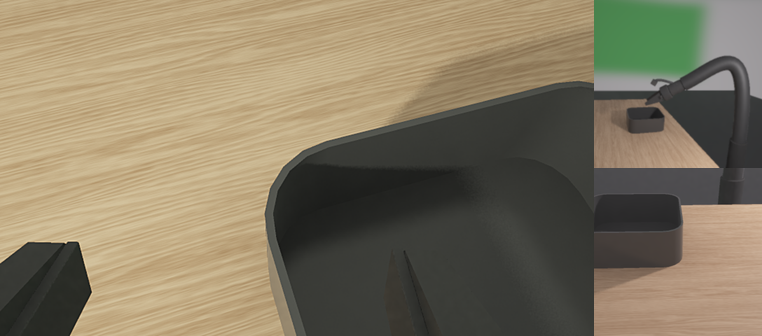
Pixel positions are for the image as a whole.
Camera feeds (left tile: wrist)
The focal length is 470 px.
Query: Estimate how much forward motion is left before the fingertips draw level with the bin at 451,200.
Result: About 178 mm.
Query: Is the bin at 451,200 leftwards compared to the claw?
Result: no
